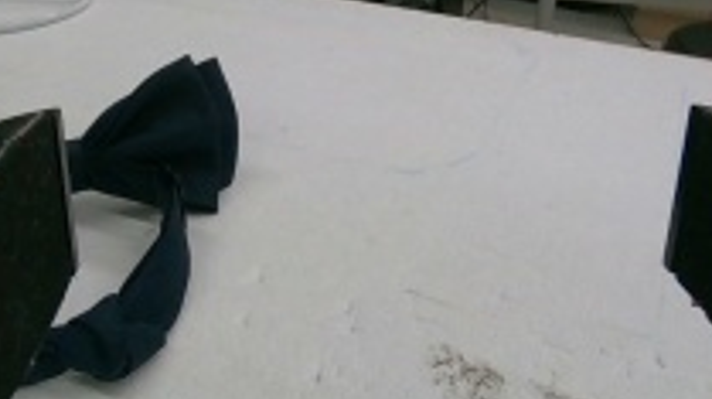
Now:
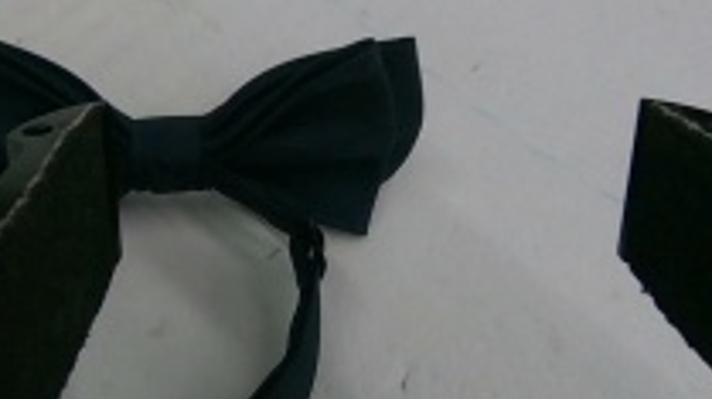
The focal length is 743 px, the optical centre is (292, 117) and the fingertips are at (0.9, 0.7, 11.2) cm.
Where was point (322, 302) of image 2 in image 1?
[188, 226]
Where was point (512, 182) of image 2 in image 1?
[322, 174]
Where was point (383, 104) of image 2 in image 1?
[206, 105]
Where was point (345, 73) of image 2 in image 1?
[173, 75]
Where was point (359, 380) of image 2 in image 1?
[227, 278]
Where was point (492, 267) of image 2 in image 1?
[316, 214]
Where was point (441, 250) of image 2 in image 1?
[276, 211]
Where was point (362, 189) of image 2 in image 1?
[207, 174]
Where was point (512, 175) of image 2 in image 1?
[321, 171]
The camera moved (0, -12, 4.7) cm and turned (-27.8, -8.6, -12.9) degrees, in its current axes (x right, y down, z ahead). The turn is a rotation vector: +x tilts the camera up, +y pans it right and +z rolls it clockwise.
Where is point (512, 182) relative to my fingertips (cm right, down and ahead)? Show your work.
Match in image 1: (322, 174)
Lens distortion: small
Corrected for the turn = (322, 174) rotated by (27.8, 8.6, 12.9) degrees = (473, -184)
Disparity in y = -184 − 182 = -366 px
Pixels from centre = -184 − 117 = -301 px
Depth = (focal length × move down − pixels from centre × move ahead) ÷ disparity = (743 × (-12) − (-301) × 4.7) ÷ (-366) = (-8916 − (-1414.7)) ÷ (-366) = -7501.3 ÷ (-366) = 20.5 cm
Right of the camera = (x − centre x) × depth ÷ focal length = (512 − 292) × 20.5 ÷ 743 = 6.1 cm
Down from the camera = (y − centre y) × depth ÷ focal length = (182 − 117) × 20.5 ÷ 743 = 1.8 cm
From the fingertips = (right, down, depth) − fingertips = (6.1, 1.8, 20.5) − (0.9, 0.7, 11.2) = (5.2, 1.1, 9.3) cm
Between the fingers? no
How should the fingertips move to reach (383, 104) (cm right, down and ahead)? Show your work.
Match in image 1: (206, 105)
Lens distortion: small
Corrected for the turn = (206, 105) rotated by (27.8, 8.6, 12.9) degrees = (366, -296)
Disparity in y = -296 − 104 = -400 px
Pixels from centre = -296 − 117 = -413 px
Depth = (focal length × move down − pixels from centre × move ahead) ÷ disparity = (743 × (-12) − (-413) × 4.7) ÷ (-400) = (-8916 − (-1941.1)) ÷ (-400) = -6974.9 ÷ (-400) = 17.4 cm
Right of the camera = (x − centre x) × depth ÷ focal length = (383 − 292) × 17.4 ÷ 743 = 2.1 cm
Down from the camera = (y − centre y) × depth ÷ focal length = (104 − 117) × 17.4 ÷ 743 = -0.3 cm
From the fingertips = (right, down, depth) − fingertips = (2.1, -0.3, 17.4) − (0.9, 0.7, 11.2) = (1.2, -1.0, 6.2) cm
Between the fingers? no
